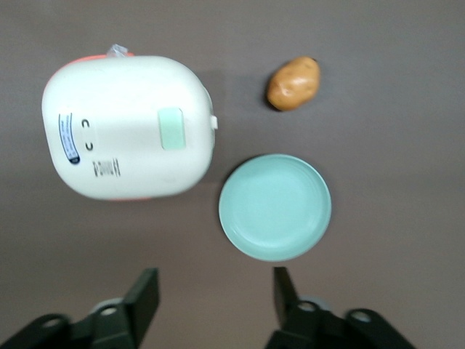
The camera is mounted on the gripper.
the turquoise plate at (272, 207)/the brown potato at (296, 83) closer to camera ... brown potato
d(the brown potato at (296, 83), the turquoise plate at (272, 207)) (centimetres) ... 22.0
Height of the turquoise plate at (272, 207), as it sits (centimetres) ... 1.5
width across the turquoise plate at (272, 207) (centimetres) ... 20.0
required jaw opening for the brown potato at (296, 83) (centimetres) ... 9.1
